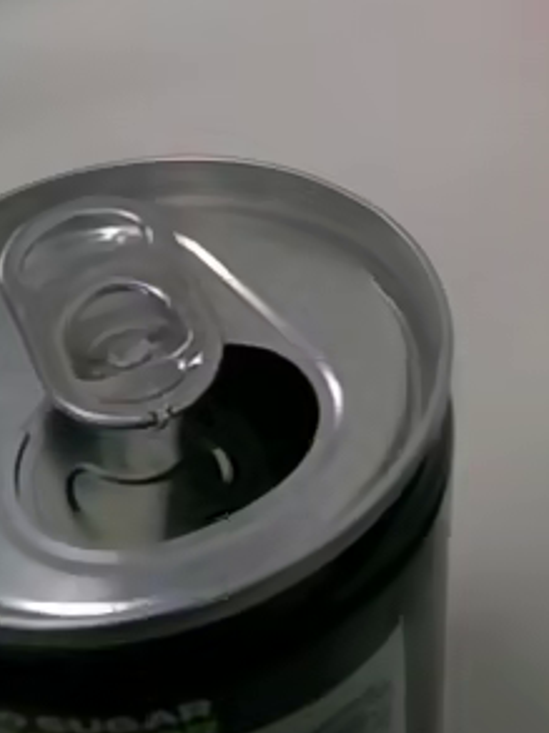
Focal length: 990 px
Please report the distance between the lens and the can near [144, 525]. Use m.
0.071 m

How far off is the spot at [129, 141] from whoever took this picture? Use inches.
11.9 in

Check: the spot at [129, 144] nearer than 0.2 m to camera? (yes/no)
no

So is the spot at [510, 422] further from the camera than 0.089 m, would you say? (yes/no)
yes

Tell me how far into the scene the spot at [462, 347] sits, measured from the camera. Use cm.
22.6 cm

